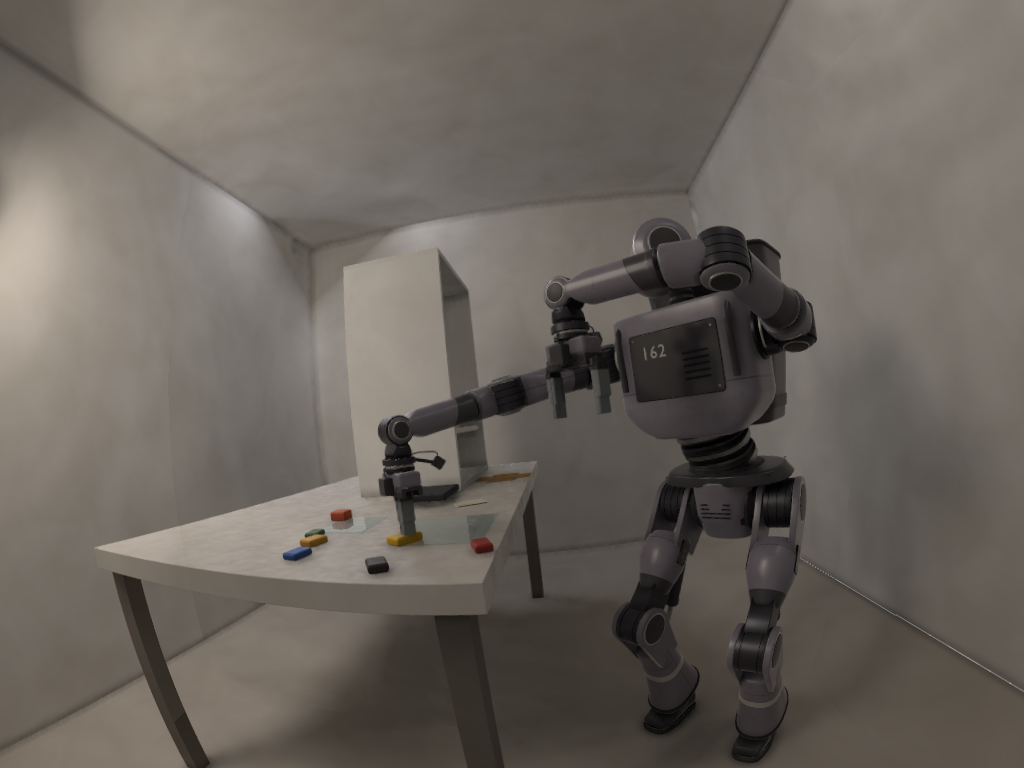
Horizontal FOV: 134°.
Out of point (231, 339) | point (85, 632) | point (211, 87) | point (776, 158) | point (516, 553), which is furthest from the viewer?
point (516, 553)

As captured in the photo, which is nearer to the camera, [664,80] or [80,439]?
[80,439]

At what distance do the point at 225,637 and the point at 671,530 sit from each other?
215.0cm

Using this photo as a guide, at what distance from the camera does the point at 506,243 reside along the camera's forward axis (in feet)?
10.20

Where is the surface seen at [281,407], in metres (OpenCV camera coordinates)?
(-1.578, 0.161, 2.710)

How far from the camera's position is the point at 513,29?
1.40 meters

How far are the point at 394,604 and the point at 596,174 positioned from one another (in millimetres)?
2874

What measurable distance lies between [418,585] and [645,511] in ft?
8.46

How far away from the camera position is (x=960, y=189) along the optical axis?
0.68 metres

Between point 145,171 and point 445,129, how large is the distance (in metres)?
1.64

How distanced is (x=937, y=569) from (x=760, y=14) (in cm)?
229.7

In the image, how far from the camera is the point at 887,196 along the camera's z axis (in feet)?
3.33

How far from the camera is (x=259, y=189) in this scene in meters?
2.25

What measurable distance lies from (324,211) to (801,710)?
11.855 ft

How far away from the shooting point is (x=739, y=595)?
5.598 feet

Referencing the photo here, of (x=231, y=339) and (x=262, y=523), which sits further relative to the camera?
(x=231, y=339)

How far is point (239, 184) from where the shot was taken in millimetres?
2128

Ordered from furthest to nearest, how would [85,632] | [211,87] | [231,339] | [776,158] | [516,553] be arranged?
[516,553] → [231,339] → [776,158] → [211,87] → [85,632]

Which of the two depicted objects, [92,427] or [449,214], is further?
[449,214]

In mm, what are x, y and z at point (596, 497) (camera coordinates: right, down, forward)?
(585, 786, 2921)

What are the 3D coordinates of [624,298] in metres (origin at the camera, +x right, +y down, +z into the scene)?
(0.797, -0.606, 2.992)

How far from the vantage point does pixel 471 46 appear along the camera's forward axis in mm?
1484

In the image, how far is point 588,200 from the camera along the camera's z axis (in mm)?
3067
